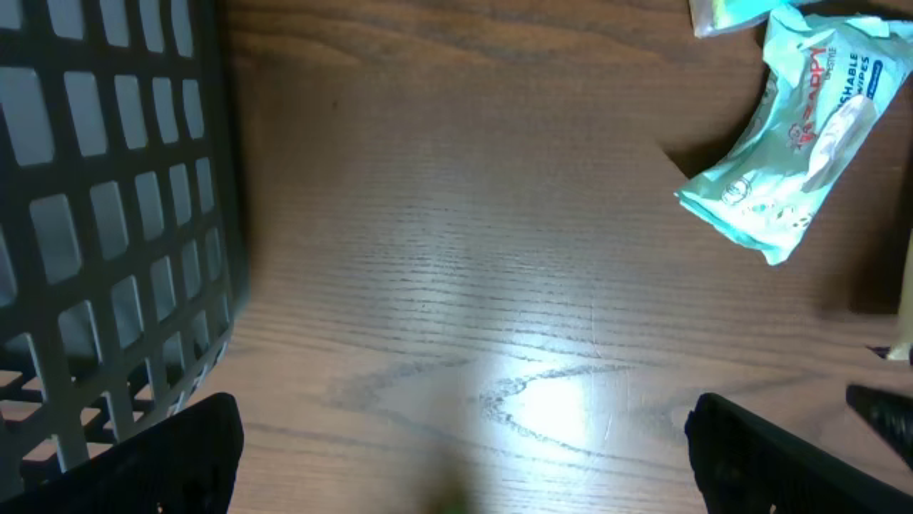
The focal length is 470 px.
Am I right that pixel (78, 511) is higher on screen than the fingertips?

no

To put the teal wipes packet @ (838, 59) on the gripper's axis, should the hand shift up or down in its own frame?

up

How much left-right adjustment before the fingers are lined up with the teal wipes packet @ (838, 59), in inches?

right: 6.4 in

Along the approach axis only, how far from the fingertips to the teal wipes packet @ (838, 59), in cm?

around 14.4 cm

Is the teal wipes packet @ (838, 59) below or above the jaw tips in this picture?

above

